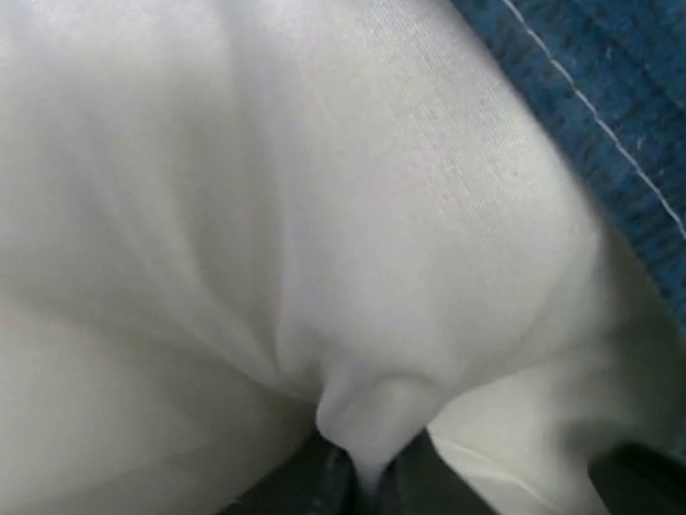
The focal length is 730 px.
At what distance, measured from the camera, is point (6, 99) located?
0.329 ft

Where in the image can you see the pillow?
(151, 203)

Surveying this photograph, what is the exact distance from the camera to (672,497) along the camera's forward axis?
11.8 centimetres

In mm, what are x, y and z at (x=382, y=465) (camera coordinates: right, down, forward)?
(6, 30, 102)

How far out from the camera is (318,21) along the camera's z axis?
0.312 ft

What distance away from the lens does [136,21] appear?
9.7 cm

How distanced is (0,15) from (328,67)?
41mm

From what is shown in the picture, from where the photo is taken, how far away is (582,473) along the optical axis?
0.137m

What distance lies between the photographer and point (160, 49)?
0.323ft

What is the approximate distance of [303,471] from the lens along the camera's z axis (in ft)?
0.325

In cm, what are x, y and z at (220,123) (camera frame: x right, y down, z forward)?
(-1.6, -1.8, 10.2)

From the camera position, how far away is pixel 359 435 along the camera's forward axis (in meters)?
0.110
